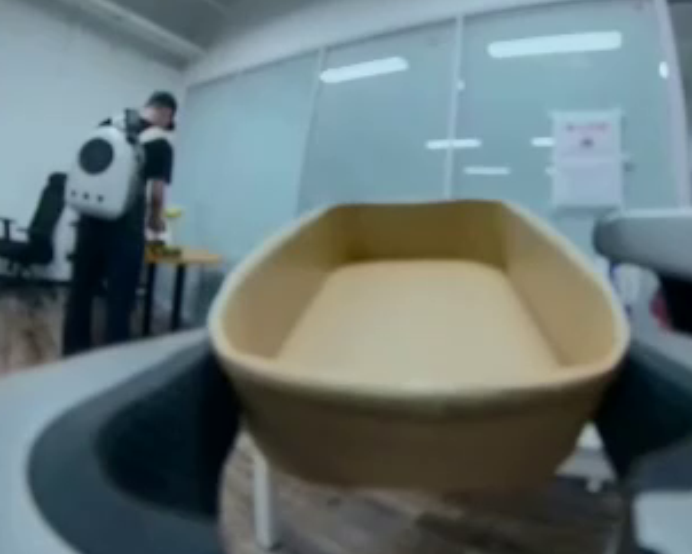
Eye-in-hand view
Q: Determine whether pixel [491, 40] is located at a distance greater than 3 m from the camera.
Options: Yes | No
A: No
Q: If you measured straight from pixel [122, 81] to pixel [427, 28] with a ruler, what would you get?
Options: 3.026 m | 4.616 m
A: 3.026 m
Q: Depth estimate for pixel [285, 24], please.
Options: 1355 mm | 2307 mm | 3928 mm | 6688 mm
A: 2307 mm
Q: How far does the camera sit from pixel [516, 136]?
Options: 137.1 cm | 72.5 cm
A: 137.1 cm
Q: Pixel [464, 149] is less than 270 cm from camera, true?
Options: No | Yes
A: Yes
